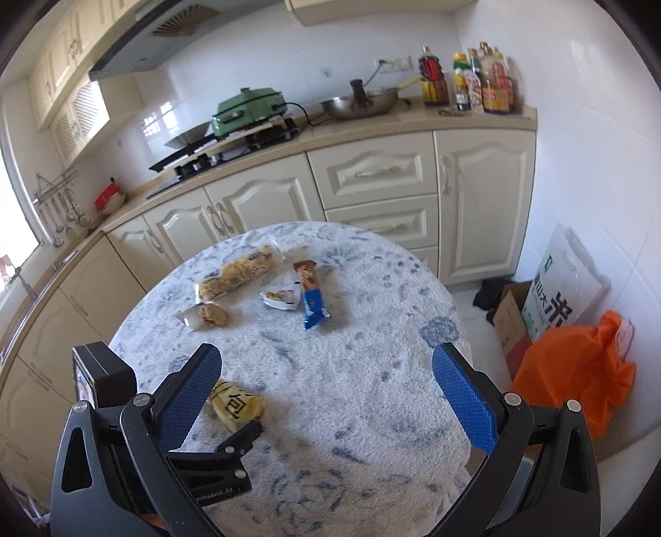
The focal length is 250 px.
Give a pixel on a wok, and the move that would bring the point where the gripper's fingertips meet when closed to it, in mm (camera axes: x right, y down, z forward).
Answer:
(360, 105), offset (119, -603, 608)

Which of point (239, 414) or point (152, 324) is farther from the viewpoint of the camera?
point (152, 324)

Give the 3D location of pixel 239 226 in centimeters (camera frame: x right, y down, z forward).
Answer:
(-32.0, -16.9, 91.9)

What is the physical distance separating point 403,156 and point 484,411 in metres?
0.77

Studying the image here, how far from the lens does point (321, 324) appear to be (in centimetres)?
27.0

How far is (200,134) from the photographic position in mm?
926

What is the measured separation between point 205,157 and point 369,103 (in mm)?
657

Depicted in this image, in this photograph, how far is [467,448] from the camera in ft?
0.44

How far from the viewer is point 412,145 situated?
0.67 m

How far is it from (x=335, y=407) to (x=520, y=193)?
962 millimetres

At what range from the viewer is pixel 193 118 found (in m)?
1.11

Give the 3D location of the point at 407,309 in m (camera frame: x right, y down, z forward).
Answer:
(0.086, 0.039, 0.255)

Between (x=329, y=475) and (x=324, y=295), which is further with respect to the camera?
(x=324, y=295)

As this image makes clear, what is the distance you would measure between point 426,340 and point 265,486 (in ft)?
0.64

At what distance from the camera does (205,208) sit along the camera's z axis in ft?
2.87

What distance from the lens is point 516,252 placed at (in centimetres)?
87.3

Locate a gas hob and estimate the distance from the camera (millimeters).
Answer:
(231,153), 883 millimeters

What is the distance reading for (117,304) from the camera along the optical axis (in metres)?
1.05
